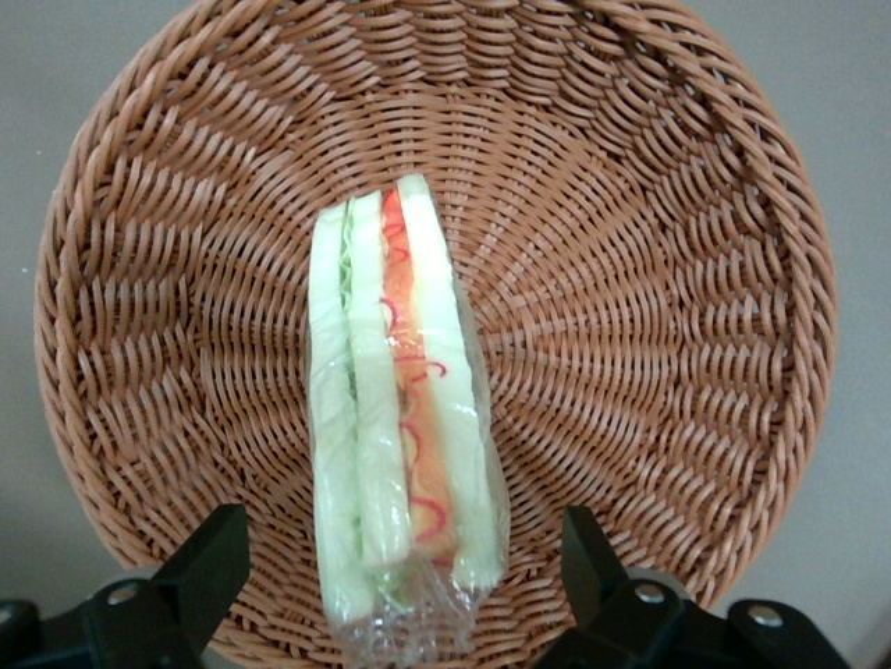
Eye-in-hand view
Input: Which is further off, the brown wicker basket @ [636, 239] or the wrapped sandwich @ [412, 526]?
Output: the brown wicker basket
